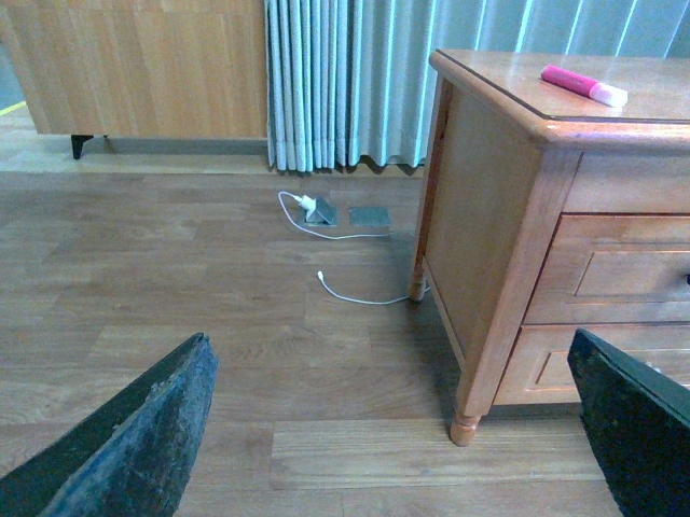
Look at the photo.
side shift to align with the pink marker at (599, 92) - 23.9 centimeters to the right.
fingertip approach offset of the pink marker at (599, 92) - 36.3 centimeters.
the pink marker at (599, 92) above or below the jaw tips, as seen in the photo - Above.
